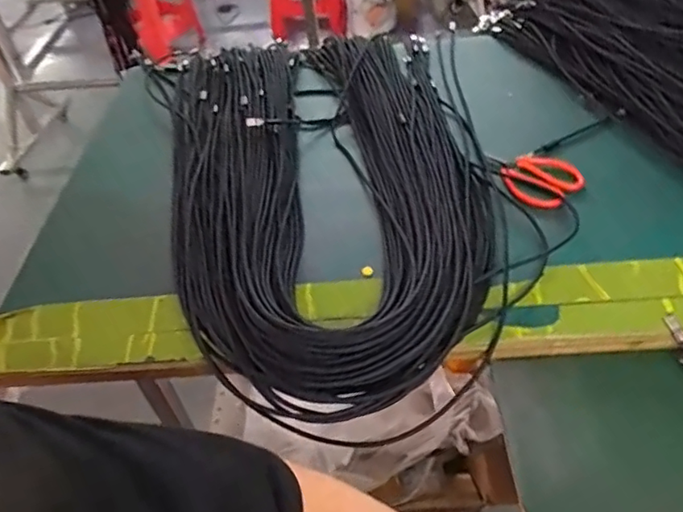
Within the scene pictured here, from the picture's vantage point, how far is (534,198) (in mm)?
605

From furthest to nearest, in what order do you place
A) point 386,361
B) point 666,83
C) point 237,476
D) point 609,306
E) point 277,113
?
1. point 277,113
2. point 666,83
3. point 609,306
4. point 386,361
5. point 237,476

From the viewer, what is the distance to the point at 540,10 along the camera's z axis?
86.5 centimetres

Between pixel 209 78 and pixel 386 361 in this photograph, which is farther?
pixel 209 78

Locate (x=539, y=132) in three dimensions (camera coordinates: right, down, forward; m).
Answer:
(0.277, -0.173, 0.804)

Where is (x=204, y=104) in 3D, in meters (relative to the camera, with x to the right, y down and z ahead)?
(-0.189, -0.210, 0.798)

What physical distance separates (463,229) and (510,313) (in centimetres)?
9.8

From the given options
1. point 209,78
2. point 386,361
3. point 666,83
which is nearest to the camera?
point 386,361

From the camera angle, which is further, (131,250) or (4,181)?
(4,181)

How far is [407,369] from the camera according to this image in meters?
0.43

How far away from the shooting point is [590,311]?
49.2 cm

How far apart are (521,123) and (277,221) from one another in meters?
0.42

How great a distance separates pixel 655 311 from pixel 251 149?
0.45 meters

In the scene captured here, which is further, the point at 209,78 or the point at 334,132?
the point at 209,78

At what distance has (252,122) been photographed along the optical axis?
27.37 inches

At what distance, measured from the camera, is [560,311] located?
495 millimetres

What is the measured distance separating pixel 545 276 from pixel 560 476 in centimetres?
17.3

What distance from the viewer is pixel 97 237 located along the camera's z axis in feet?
2.82

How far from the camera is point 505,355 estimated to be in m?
0.47

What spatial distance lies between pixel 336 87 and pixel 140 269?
42.4cm

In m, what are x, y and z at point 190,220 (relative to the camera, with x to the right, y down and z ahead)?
(-0.161, -0.038, 0.613)

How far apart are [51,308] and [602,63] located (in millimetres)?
703

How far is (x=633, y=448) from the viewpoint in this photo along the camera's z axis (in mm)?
427
